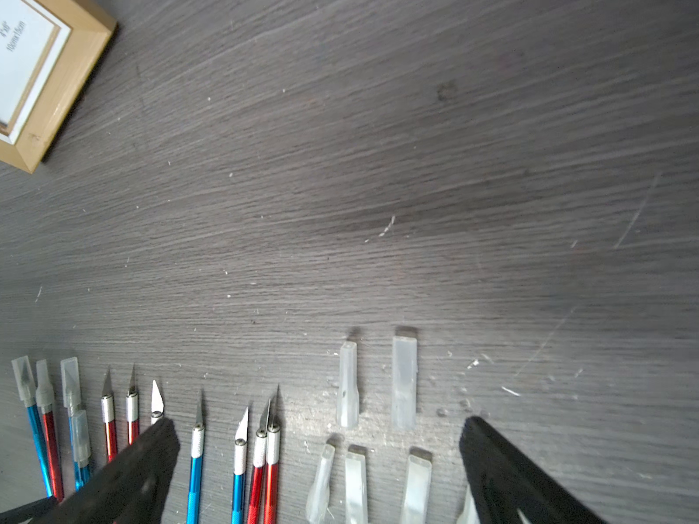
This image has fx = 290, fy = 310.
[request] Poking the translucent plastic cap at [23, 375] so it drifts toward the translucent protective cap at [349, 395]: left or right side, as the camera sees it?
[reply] left
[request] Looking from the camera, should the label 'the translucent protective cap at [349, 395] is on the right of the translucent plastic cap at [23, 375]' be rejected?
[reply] no
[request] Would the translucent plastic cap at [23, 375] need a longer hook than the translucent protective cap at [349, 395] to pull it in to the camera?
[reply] yes
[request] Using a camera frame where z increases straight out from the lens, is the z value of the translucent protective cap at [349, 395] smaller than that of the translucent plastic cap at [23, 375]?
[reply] yes
